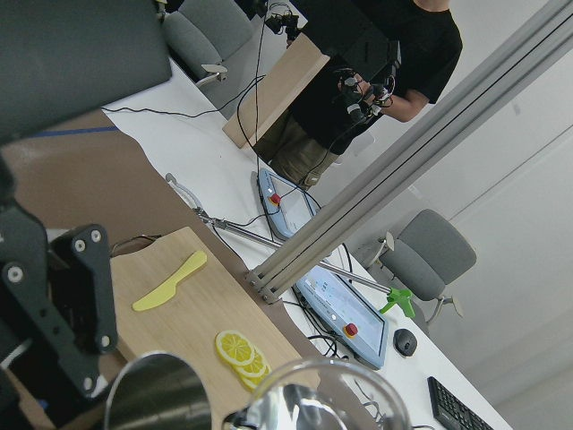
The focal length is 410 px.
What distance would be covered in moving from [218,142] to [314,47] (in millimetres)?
402

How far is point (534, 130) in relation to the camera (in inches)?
86.96

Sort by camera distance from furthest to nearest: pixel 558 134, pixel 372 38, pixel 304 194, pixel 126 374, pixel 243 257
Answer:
pixel 558 134
pixel 304 194
pixel 372 38
pixel 243 257
pixel 126 374

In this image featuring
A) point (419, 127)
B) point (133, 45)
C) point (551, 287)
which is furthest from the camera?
point (551, 287)

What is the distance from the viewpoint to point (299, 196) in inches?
53.01

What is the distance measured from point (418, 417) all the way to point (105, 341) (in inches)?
40.65

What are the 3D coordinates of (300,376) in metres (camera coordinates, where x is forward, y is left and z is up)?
(0.192, -0.006, -0.076)

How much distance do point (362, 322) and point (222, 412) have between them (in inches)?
25.53

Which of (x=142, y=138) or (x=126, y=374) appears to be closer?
(x=126, y=374)

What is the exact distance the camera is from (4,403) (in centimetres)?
13.6

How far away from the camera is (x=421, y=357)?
1.250 m

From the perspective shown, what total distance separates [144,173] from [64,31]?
0.685 meters

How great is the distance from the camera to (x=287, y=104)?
52.45 inches

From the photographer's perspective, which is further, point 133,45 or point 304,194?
point 304,194

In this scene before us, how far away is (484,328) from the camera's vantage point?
8.424 feet

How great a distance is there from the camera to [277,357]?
62.6 cm

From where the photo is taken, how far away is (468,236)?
2.462 metres

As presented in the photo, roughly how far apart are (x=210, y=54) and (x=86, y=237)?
2332 millimetres

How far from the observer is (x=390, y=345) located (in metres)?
1.172

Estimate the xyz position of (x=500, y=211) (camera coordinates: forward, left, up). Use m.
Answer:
(2.369, -1.222, 0.010)

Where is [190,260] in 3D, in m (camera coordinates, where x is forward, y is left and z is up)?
(0.626, 0.147, -0.071)

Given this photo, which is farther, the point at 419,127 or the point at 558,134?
the point at 558,134

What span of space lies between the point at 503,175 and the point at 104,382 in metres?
2.509
